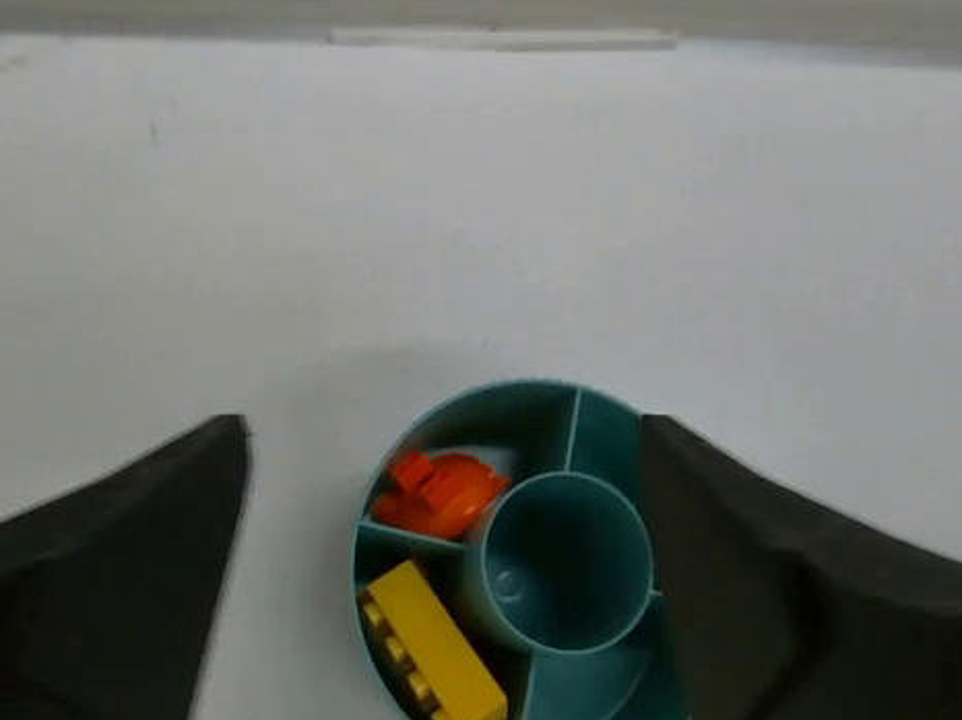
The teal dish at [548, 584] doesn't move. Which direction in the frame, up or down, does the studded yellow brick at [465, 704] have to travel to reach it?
Up

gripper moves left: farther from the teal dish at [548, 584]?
Yep

